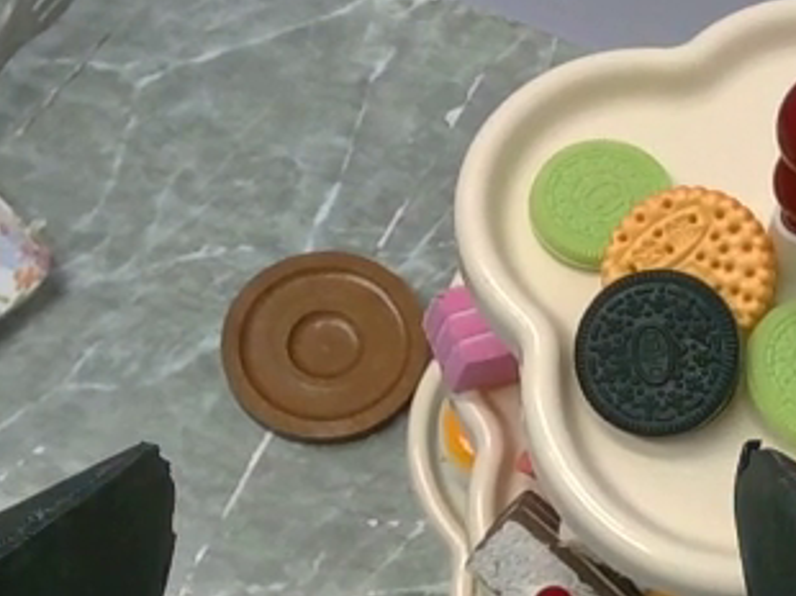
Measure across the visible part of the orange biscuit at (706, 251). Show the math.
Physical size ~ 4.6 cm
Opposite edges: (621, 222), (776, 275)
Apparent size = sqrt((776 - 621)**2 + (275 - 222)**2) = 164 px
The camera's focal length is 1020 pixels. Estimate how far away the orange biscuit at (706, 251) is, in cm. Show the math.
Depth = focal length * physical size / apparent size = 1020 * 4.6 / 164 = 28.6 cm
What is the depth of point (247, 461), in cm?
51.9
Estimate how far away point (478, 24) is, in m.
0.66
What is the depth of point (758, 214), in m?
0.31
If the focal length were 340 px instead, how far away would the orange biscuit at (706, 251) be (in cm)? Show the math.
Depth = focal length * physical size / apparent size = 340 * 4.6 / 164 = 9.5 cm
